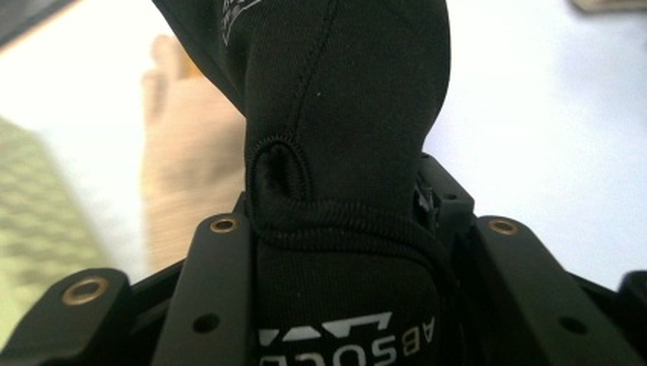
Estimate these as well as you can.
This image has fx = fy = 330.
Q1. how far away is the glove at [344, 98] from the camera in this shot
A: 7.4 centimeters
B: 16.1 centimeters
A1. A

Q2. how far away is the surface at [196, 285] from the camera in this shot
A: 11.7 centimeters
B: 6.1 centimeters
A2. B

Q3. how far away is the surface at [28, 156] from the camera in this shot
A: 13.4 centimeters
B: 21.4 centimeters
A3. B

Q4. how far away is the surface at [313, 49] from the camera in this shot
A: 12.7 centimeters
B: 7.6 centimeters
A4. B

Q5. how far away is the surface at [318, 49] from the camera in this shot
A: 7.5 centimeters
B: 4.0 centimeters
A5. A

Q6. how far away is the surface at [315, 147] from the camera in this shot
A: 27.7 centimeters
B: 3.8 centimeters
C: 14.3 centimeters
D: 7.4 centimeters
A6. D

